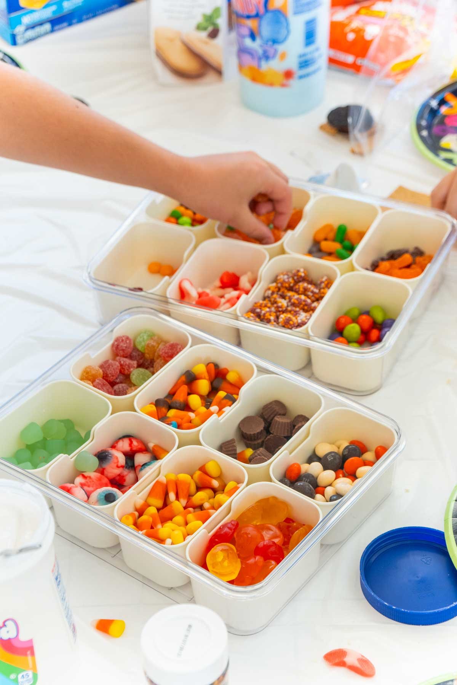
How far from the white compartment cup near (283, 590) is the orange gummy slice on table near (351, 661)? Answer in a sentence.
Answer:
I'd say 0.067 metres.
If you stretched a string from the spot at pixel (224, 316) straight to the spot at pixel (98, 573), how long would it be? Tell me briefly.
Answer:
Around 0.259 metres.
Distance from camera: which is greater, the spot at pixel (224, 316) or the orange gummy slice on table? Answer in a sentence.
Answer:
It's the spot at pixel (224, 316).
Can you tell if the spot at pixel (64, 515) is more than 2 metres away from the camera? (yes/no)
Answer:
No
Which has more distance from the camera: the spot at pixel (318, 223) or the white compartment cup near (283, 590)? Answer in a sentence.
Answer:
It would be the spot at pixel (318, 223).
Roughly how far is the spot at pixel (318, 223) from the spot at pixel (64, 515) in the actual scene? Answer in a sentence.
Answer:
It comes to 0.407 metres.
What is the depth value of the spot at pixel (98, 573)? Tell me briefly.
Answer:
Roughly 0.859 metres from the viewpoint.
